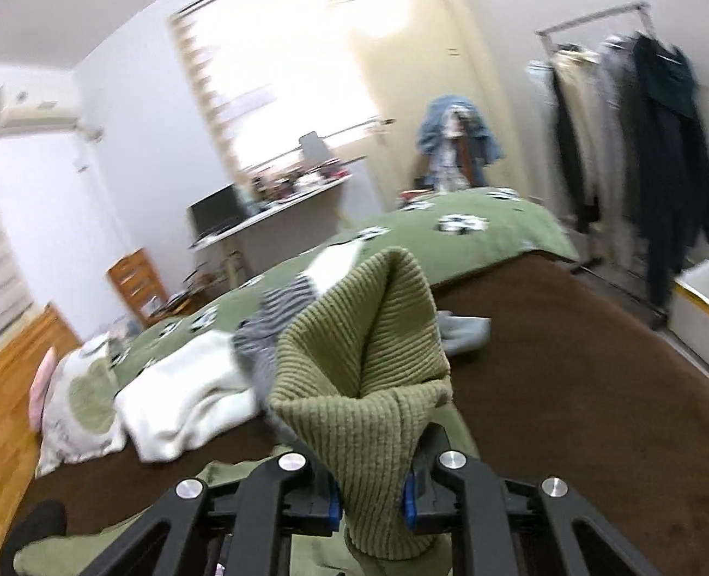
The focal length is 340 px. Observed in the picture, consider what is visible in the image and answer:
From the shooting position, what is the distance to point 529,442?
0.377 metres

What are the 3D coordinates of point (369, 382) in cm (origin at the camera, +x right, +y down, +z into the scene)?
(0.5, 2.8, 9.9)

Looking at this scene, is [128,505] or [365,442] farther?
[128,505]

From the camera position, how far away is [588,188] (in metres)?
0.989

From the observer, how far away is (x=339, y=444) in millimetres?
73

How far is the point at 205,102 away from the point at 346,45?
3.320ft

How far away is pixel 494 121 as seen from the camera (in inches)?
80.76

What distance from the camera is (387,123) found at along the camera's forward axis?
80.58 inches

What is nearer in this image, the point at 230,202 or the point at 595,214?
the point at 595,214

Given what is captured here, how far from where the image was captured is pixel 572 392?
407mm

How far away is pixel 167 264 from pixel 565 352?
2579 mm

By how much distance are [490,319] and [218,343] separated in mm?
633

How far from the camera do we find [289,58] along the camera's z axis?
1.823m

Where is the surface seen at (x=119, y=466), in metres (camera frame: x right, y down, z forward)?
(-0.657, 0.473, 0.660)

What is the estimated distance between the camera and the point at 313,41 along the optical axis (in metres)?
1.789

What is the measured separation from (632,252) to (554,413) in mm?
866

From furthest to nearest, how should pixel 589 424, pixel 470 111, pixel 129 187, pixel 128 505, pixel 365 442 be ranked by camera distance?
pixel 129 187 → pixel 470 111 → pixel 128 505 → pixel 589 424 → pixel 365 442

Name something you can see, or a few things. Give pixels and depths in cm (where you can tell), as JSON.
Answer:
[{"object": "brown cover", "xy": [588, 384], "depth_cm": 40.0}, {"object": "clothes rack", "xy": [637, 127]}, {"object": "green quilt", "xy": [452, 231], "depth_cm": 82.8}, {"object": "desk", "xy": [273, 211], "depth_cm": 186.4}]
